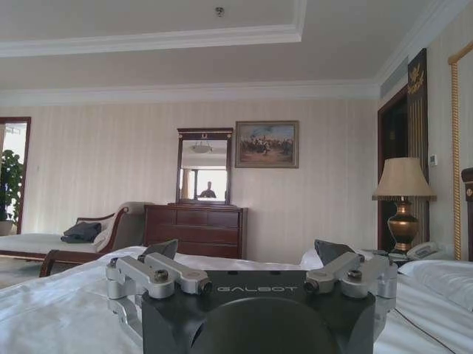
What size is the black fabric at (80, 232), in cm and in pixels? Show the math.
Actual span ~ 42.6 cm
Edges: (63, 232), (99, 232)
Apparent span = 99 - 63 = 36 px
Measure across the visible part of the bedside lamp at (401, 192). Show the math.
Actual span ~ 57.0 cm
Edges: (389, 159), (417, 231)
Apparent span = sqrt((417 - 389)**2 + (231 - 159)**2) = 77 px
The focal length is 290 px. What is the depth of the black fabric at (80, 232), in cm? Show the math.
Distance = focal length * actual span / apparent span = 290 * 42.6 / 36 = 343.2 cm
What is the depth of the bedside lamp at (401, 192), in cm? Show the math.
Distance = focal length * actual span / apparent span = 290 * 57.0 / 77 = 214.7 cm
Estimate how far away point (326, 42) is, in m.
2.762
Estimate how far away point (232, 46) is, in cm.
287.8
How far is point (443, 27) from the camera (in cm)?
213.2
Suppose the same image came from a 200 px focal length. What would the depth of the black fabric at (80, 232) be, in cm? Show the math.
Distance = focal length * actual span / apparent span = 200 * 42.6 / 36 = 236.7 cm
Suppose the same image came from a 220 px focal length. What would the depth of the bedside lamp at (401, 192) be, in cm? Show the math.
Distance = focal length * actual span / apparent span = 220 * 57.0 / 77 = 162.9 cm
